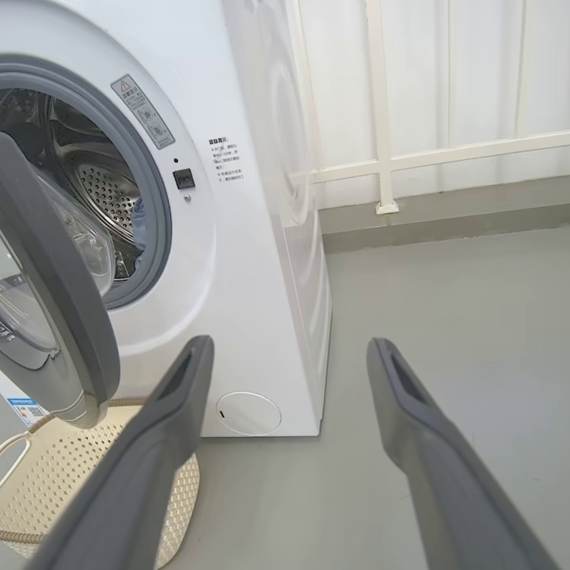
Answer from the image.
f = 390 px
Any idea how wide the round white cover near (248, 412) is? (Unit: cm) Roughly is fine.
10 cm
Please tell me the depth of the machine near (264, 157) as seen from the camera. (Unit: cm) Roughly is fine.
44 cm
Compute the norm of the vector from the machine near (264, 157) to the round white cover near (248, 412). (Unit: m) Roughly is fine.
0.38 m
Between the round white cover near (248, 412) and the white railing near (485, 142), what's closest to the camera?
the round white cover
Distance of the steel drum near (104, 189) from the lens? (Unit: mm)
799 mm
